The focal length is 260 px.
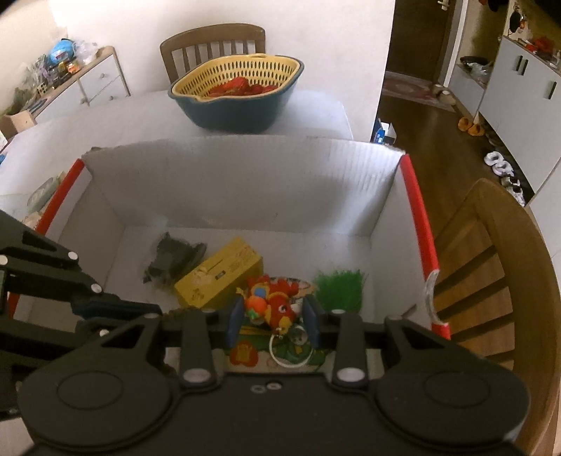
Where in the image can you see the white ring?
[289, 353]

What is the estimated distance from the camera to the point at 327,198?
0.710 feet

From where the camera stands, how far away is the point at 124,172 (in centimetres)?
20.4

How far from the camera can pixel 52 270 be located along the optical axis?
0.106m

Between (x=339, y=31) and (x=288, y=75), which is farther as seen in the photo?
(x=339, y=31)

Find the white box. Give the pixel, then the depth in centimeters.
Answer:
[245,182], 21.0 centimeters

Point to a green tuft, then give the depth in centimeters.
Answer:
[338, 289], 21.6 centimeters

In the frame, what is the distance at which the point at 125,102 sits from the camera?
0.471 m

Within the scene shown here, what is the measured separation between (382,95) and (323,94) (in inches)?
78.21

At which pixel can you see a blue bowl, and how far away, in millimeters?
[238, 113], 301 millimeters

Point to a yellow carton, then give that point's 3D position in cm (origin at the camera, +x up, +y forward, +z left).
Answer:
(219, 277), at (-3.0, 20.1, 4.3)

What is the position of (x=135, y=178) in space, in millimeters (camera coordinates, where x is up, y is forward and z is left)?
(56, 210, 127)

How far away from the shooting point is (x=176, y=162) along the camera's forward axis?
19.7cm

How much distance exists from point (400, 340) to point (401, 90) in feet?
8.660

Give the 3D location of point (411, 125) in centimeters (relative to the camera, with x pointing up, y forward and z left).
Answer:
(87.7, 166.9, -104.8)

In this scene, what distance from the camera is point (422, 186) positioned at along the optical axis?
1.320 metres

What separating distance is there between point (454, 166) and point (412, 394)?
1.910 m

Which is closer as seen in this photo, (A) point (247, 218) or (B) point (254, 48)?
(A) point (247, 218)

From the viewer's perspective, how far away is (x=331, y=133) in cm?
35.5

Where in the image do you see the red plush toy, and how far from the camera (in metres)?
(272, 302), 0.152 metres

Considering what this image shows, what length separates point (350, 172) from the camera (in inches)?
7.45

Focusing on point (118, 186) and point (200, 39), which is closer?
point (118, 186)
